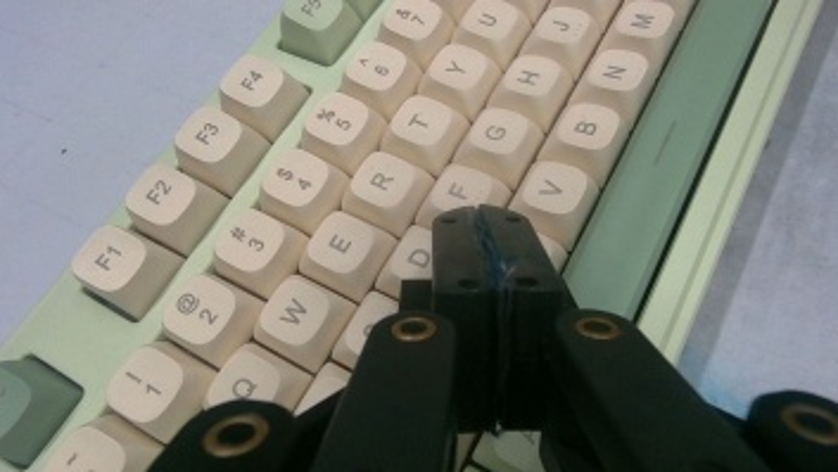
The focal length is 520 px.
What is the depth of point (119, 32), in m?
0.216
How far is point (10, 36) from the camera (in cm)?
22.6
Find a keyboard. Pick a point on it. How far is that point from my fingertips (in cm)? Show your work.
Where the fingertips would meet: pixel (471, 262), depth ≈ 10.8 cm
Keyboard: pixel (338, 224), depth ≈ 12.1 cm
Ahead = object depth − fingertip depth = 12.1 − 10.8 = 1.3 cm
Right of the fingertips ≈ -3.1 cm
Down from the fingertips ≈ -1.0 cm
Distance = √(ahead² + right² + down²) = √(1.3² + (-3.1)² + (-1.0)²) = 3.5 cm
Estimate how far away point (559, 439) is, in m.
0.081
